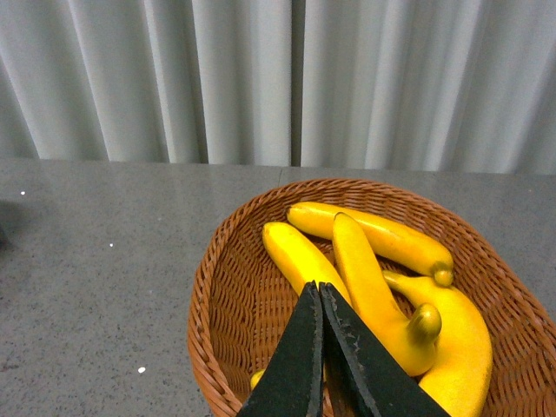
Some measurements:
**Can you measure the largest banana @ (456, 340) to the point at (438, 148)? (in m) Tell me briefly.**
Straight line: 0.446 m.

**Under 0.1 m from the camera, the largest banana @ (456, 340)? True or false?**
false

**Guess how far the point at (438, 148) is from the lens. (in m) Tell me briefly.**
About 0.606 m.

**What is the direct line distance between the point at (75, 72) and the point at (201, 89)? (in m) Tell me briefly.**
About 0.237 m, straight-line.

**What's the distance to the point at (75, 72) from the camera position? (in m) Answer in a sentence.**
Its depth is about 0.612 m.

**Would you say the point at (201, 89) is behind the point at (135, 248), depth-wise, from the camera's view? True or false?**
true

